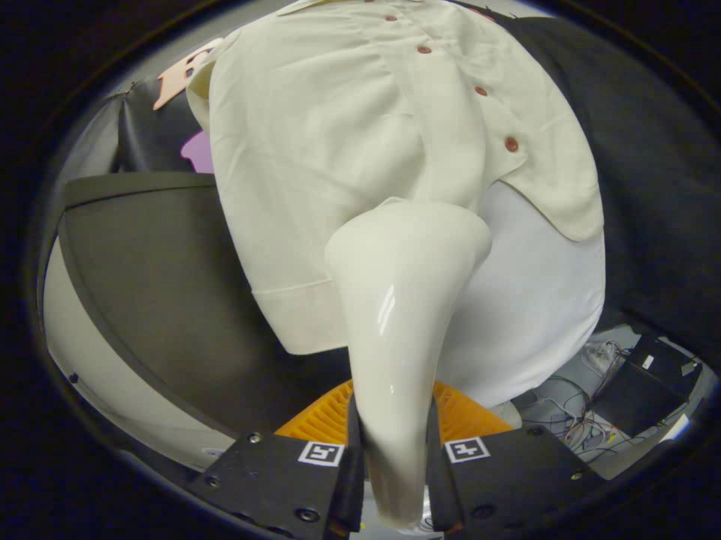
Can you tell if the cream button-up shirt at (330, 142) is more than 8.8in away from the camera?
no
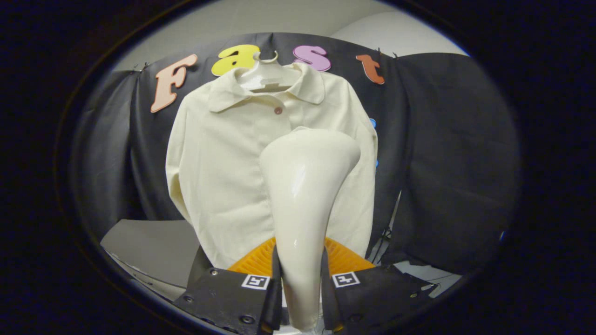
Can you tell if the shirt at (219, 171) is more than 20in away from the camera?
no
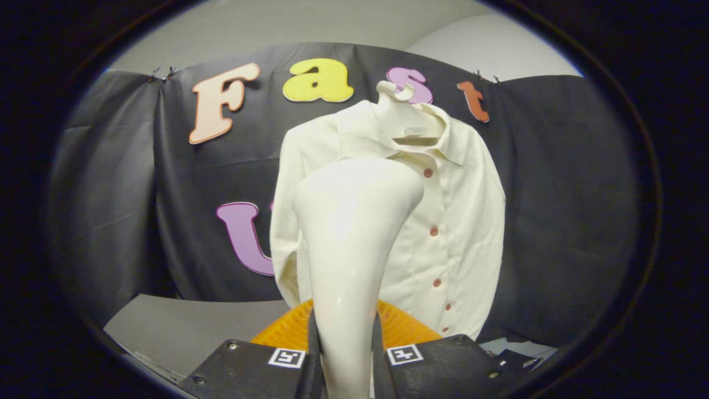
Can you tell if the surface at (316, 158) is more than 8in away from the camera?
yes
